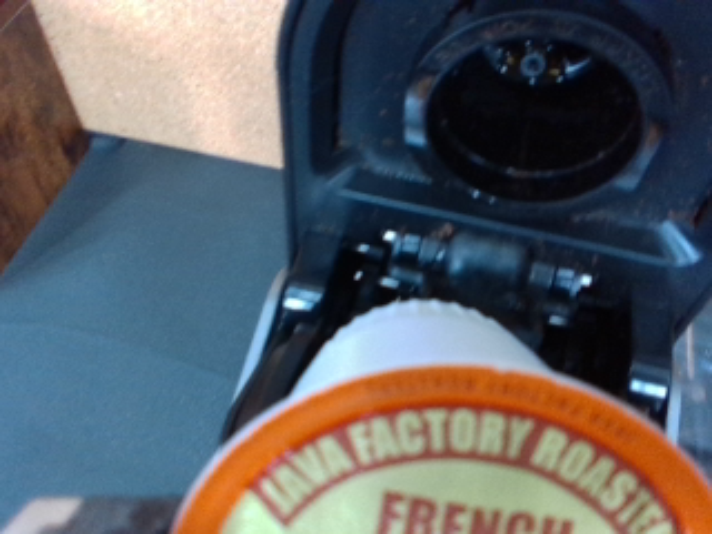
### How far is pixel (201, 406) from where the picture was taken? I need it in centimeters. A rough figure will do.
Approx. 46 cm

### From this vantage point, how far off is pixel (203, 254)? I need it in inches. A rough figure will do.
Approx. 21 in

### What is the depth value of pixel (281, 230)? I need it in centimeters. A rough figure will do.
Approx. 55 cm

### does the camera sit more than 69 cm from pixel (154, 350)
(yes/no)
No

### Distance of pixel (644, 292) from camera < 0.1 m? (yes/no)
No

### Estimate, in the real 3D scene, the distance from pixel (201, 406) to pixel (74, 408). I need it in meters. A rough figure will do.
Approx. 0.09 m

